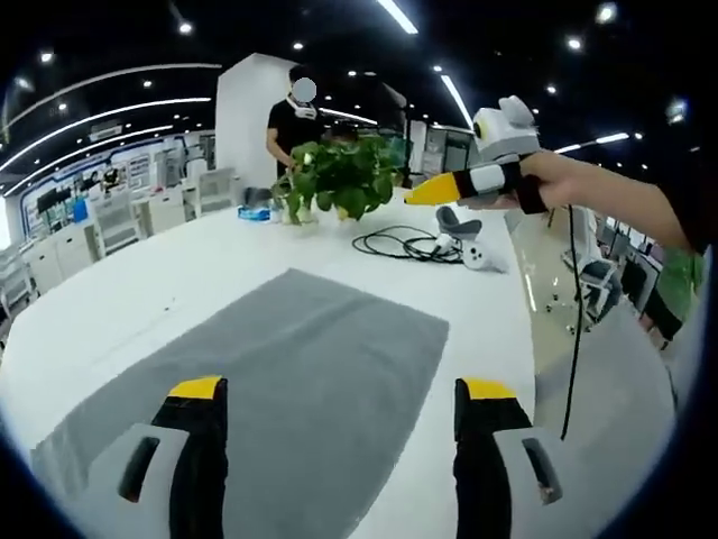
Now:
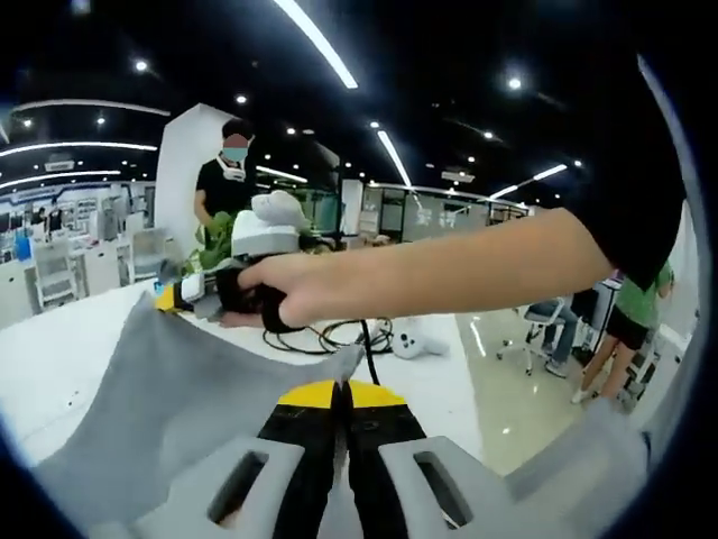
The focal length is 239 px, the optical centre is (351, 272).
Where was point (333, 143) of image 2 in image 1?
[398, 85]
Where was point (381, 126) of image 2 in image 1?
[445, 70]
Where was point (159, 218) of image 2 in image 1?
[221, 161]
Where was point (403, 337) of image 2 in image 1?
[472, 251]
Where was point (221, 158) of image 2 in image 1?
[291, 99]
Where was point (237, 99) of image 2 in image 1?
[294, 46]
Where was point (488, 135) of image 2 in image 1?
[551, 89]
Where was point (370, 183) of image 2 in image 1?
[434, 125]
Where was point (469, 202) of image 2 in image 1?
hidden
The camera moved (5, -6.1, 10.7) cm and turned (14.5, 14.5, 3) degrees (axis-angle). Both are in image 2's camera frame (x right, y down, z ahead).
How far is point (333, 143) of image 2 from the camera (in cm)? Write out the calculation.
In image 1: (398, 85)
Lens distortion: too large to triangulate
Estimated depth ≈ 425.3 cm
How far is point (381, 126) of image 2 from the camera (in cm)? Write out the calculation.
In image 1: (445, 70)
Lens distortion: too large to triangulate
Estimated depth ≈ 351.5 cm
